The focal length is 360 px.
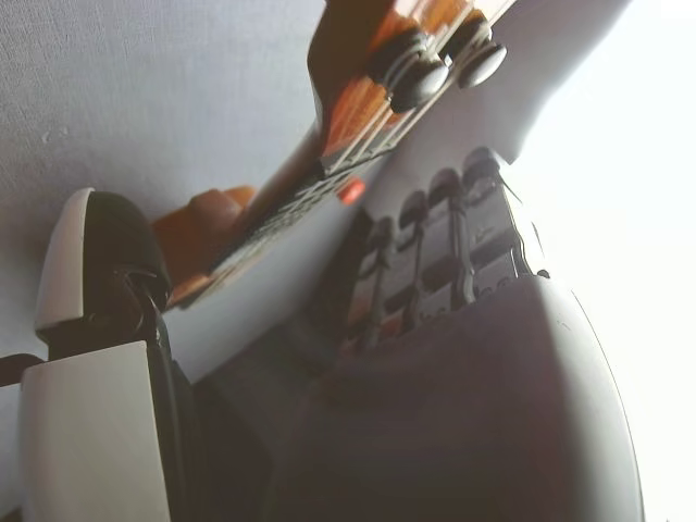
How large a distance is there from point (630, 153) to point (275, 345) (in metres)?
0.665

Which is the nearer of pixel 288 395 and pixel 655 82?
pixel 655 82

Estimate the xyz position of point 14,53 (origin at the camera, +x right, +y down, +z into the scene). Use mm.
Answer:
(-125, -78, 120)

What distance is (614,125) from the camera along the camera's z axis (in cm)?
32.5

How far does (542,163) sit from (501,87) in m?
0.087

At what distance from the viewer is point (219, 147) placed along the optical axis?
23.4cm

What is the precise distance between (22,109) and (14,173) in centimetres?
3.2

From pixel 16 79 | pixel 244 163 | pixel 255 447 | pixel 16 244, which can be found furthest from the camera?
pixel 255 447

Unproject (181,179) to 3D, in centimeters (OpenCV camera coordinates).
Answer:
(-12.3, -6.3, 23.1)

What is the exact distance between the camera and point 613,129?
32.7cm

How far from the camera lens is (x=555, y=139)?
353 millimetres

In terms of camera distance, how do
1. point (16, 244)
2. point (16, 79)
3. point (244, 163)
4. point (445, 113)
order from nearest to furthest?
point (16, 79), point (16, 244), point (244, 163), point (445, 113)

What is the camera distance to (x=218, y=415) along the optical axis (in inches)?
26.33

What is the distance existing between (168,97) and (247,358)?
0.622 metres

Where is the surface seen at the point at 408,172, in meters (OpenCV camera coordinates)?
(0.046, -0.136, 0.461)

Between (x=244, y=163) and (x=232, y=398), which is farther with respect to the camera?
(x=232, y=398)

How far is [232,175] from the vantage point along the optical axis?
26.5cm

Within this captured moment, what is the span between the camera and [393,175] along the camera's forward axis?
47.9cm

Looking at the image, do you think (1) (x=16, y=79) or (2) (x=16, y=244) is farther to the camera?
(2) (x=16, y=244)

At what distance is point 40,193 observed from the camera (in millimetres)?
168

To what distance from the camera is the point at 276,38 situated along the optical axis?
20.0 cm

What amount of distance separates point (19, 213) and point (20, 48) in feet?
0.268

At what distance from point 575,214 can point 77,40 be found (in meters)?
0.420
